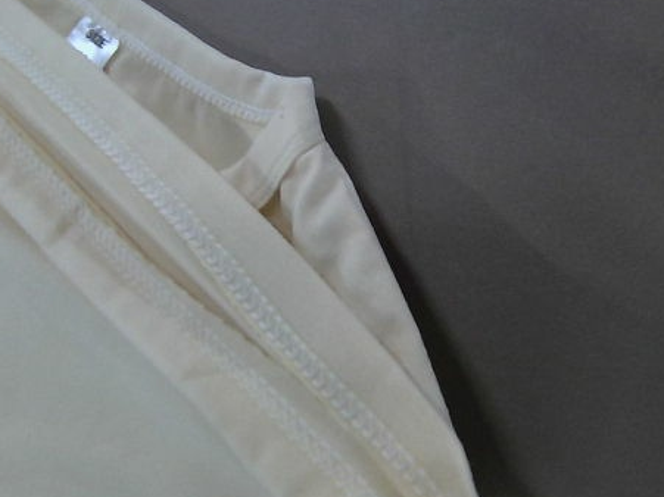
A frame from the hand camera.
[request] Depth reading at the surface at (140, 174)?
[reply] Around 21.3 cm.
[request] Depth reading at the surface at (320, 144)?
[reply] Around 20.1 cm.
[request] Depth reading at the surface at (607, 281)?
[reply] Around 17.5 cm.
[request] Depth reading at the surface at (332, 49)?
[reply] Around 20.4 cm.
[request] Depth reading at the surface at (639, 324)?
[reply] Around 17.2 cm.
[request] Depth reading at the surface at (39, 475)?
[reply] Around 24.0 cm.
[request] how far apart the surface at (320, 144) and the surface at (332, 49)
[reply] Around 3.0 cm.
